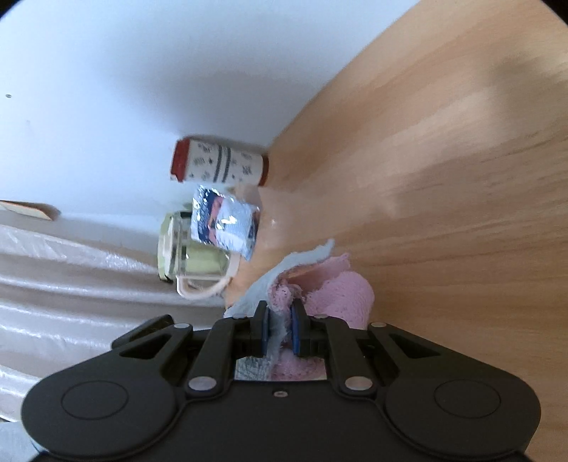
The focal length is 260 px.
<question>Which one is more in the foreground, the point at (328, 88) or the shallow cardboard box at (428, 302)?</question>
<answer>Not in this picture.</answer>
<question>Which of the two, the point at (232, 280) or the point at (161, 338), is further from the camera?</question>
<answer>point at (232, 280)</answer>
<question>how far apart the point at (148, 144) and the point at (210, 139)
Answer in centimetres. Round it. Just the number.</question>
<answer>14</answer>
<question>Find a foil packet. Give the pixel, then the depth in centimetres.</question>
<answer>(223, 223), 53 cm</answer>
